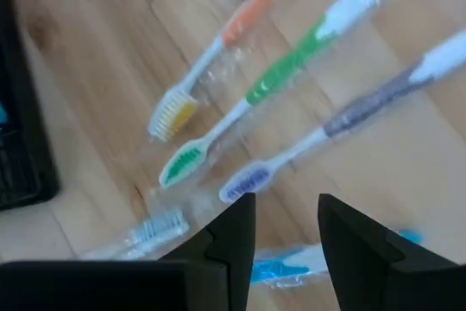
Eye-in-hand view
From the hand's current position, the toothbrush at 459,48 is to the right.
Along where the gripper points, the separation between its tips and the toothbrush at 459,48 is 0.059 m.
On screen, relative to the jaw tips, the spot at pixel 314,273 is lower.
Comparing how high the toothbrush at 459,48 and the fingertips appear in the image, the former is higher.
